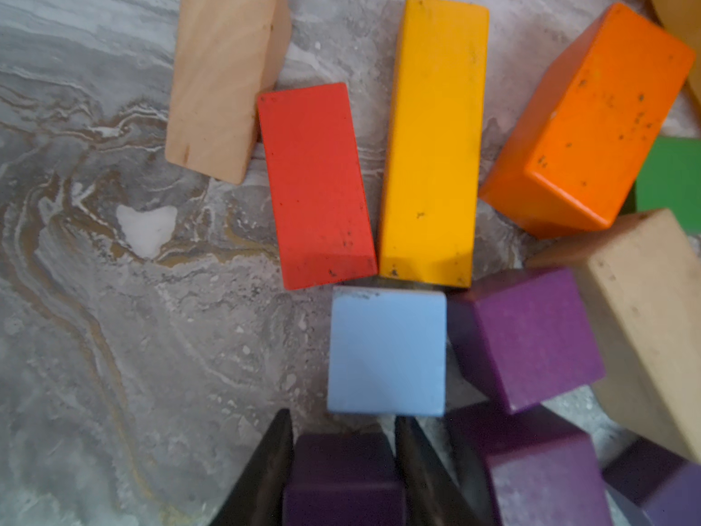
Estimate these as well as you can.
### how wide would u say the light-blue cube is
roughly 30 millimetres

### Find the distance between the light-blue cube and the camera.
roughly 79 millimetres

